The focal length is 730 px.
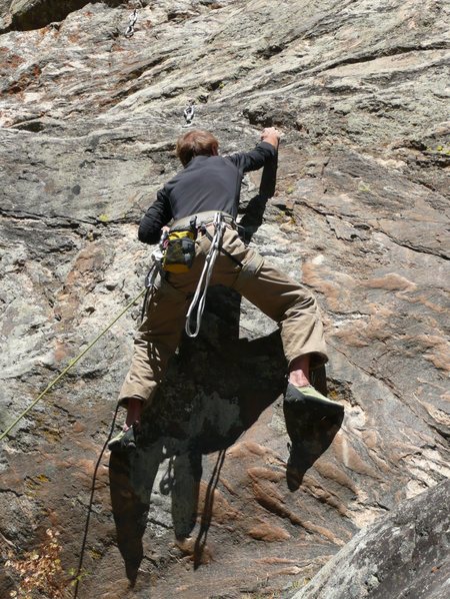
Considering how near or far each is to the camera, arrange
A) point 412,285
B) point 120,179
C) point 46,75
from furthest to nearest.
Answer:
1. point 46,75
2. point 120,179
3. point 412,285

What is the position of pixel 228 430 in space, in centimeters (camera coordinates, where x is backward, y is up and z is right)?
(-544, -98, 3)

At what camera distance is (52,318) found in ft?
21.4

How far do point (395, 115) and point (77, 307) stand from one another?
3501 mm

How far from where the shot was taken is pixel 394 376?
5.43 metres

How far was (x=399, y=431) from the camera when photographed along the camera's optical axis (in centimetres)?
517

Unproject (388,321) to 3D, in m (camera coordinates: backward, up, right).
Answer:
(-5.68, -0.17, 1.27)

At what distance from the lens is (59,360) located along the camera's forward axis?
6.05 metres

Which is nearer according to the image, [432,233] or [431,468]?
[431,468]

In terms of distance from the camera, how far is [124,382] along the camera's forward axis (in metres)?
5.51

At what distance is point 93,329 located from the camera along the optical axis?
620 centimetres

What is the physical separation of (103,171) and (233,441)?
11.5 ft

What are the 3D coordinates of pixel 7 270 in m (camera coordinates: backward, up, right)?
(-6.98, 0.28, -2.08)

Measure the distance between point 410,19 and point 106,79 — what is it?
161 inches

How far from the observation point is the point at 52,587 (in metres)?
5.36

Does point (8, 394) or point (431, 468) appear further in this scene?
point (8, 394)

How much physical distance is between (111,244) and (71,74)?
167 inches

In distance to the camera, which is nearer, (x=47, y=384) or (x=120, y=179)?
(x=47, y=384)

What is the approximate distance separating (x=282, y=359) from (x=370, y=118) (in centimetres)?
279

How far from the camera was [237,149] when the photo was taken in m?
7.27

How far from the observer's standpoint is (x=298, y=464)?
5164mm

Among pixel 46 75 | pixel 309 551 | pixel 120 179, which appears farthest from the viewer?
pixel 46 75

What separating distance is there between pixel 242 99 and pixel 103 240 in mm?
2251
